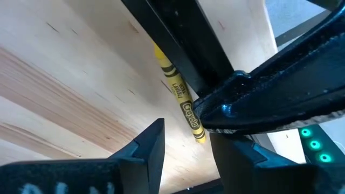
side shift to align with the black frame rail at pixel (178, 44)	left by 1.0 centimeters
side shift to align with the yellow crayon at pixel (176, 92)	left by 1.0 centimeters
